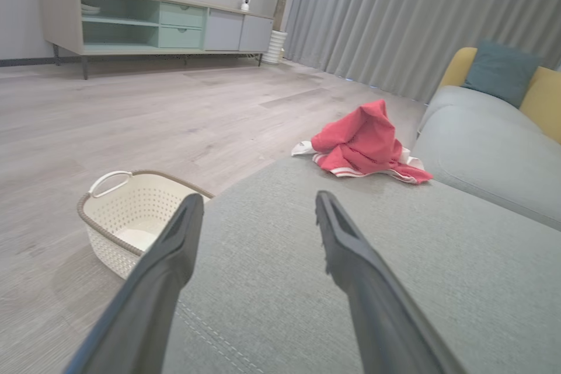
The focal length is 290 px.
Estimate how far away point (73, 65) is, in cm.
183.9
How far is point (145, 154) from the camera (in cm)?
107.7
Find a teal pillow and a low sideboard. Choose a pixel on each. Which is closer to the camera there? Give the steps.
Teal pillow: pixel (500, 71), depth ≈ 217.3 cm
Low sideboard: pixel (147, 21), depth ≈ 189.1 cm
Compare the depths: 189.1 < 217.3
Closer: low sideboard
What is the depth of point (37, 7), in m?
1.587
